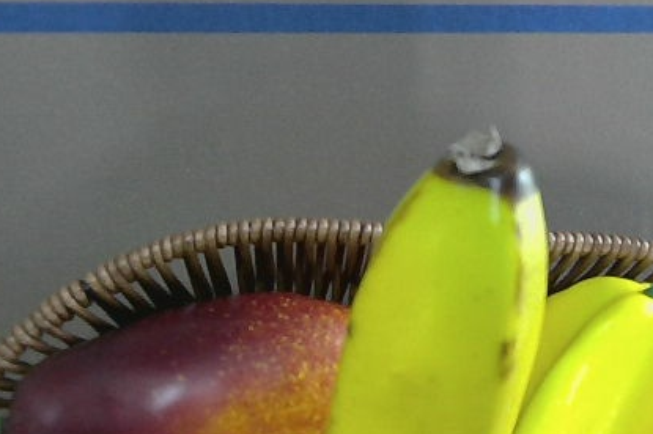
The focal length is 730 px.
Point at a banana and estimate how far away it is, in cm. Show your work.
Position in the image: (447, 310)
Opposite edges: (346, 342), (526, 379)
Apparent span = √((526 - 346)² + (379 - 342)²) = 184 px
Actual span ≈ 3.1 cm
Distance from the camera = focal length × actual span / apparent span = 730 × 3.1 / 184 = 12.3 cm
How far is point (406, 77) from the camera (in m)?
0.262
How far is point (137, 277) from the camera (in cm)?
21.0
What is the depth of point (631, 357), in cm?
19.5
